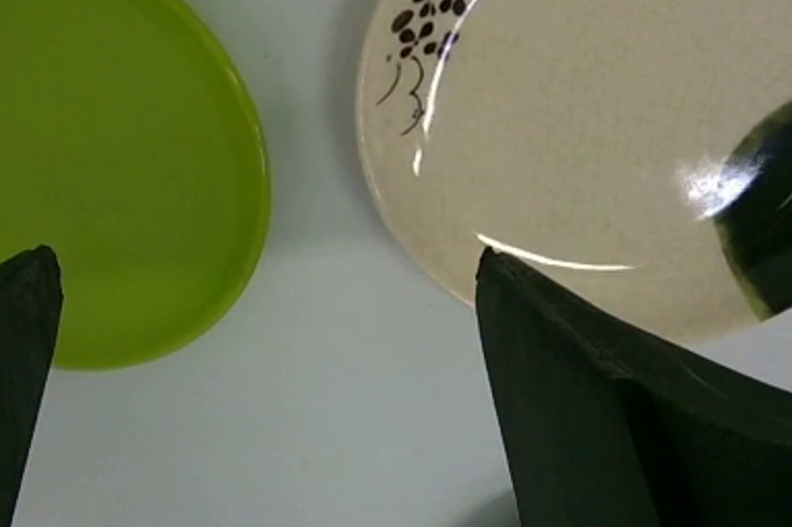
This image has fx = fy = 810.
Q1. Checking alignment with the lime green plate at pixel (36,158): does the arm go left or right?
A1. left

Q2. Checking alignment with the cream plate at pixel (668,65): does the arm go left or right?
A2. right

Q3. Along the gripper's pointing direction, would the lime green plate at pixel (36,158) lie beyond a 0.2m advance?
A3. no

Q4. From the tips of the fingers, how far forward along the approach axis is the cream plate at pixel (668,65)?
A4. 0.081m

